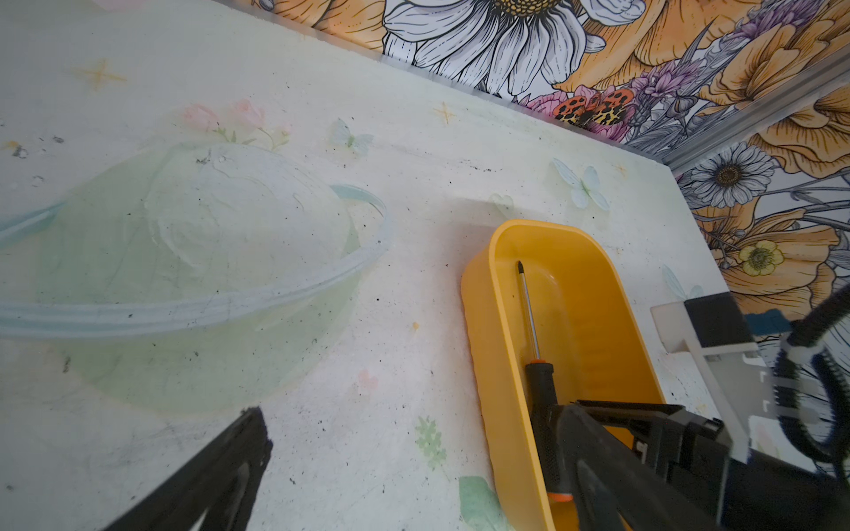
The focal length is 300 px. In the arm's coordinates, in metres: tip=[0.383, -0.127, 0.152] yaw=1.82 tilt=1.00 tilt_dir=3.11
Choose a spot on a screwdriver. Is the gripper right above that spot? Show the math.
Screwdriver: pixel (538, 369)
Where the gripper would land: (332, 424)
Offset right in the image ≈ 0.172 m
Offset up in the image ≈ 0.039 m
Image right, in the arm's axes = (cos(yaw), sin(yaw)) = (cos(1.82), sin(1.82)) = (-0.247, 0.969)
Image up, in the arm's axes = (-sin(yaw), cos(yaw)) = (-0.969, -0.247)
Move = offset right · image right + offset up · image up = 0.172 · (-0.247, 0.969) + 0.039 · (-0.969, -0.247) = (-0.080, 0.157) m
Target = tip + move = (0.383, -0.127) + (-0.080, 0.157) = (0.303, 0.030) m
Length of the move = √((-0.080)² + 0.157²) = 0.176 m
Lined up (within 0.02 m)? 0.176 ≥ 0.02, so no
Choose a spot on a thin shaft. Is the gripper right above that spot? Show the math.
Thin shaft: pixel (518, 262)
Where the gripper would land: (332, 424)
Offset right in the image ≈ 0.183 m
Offset up in the image ≈ 0.146 m
Image right, in the arm's axes = (cos(yaw), sin(yaw)) = (cos(1.82), sin(1.82)) = (-0.247, 0.969)
Image up, in the arm's axes = (-sin(yaw), cos(yaw)) = (-0.969, -0.247)
Move = offset right · image right + offset up · image up = 0.183 · (-0.247, 0.969) + 0.146 · (-0.969, -0.247) = (-0.187, 0.141) m
Target = tip + move = (0.383, -0.127) + (-0.187, 0.141) = (0.196, 0.014) m
Length of the move = √((-0.187)² + 0.141²) = 0.234 m
Lined up (within 0.02 m)? 0.234 ≥ 0.02, so no
